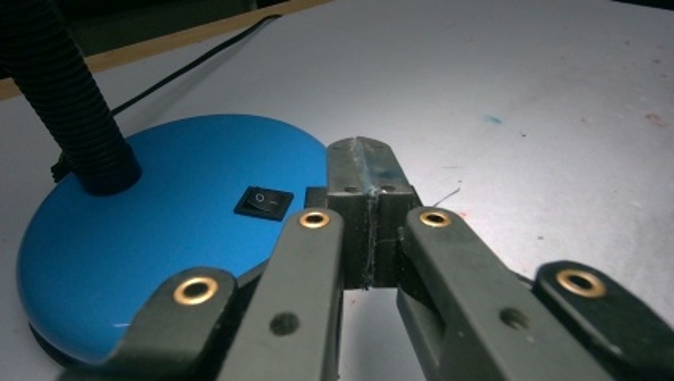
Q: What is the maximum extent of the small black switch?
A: 0.8 inches
